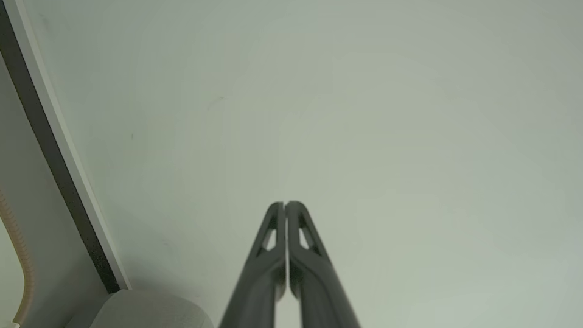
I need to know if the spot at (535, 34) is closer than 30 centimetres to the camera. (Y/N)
N

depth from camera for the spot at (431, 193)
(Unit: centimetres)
Looks like 64.2 centimetres.

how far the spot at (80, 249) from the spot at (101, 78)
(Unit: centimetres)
Straight line: 43.7 centimetres.

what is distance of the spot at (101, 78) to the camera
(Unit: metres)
It's about 0.524 metres away.

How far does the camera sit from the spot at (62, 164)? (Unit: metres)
The spot at (62, 164) sits about 0.596 metres away.

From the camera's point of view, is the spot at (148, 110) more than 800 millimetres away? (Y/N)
N

